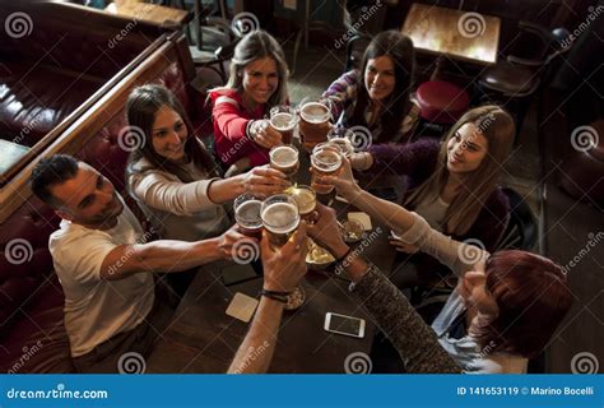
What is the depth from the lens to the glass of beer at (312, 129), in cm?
210.0
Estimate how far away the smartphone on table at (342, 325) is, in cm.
179.1
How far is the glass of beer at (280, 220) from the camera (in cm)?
150.3
